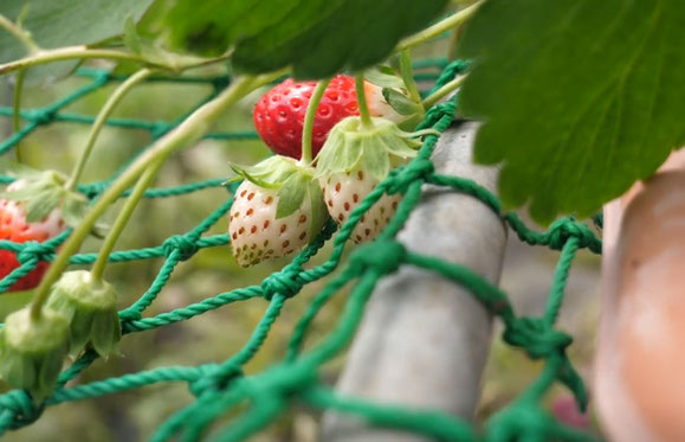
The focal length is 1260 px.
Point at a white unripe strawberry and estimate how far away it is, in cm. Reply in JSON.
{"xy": [362, 171], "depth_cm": 29.8}
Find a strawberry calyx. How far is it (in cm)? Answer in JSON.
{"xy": [366, 147], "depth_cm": 29.5}
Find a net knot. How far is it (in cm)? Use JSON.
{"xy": [536, 337], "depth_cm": 23.4}
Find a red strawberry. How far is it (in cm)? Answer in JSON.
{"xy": [293, 109], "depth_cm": 34.1}
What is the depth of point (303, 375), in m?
0.201
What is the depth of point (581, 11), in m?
0.230
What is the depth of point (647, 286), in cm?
22.9
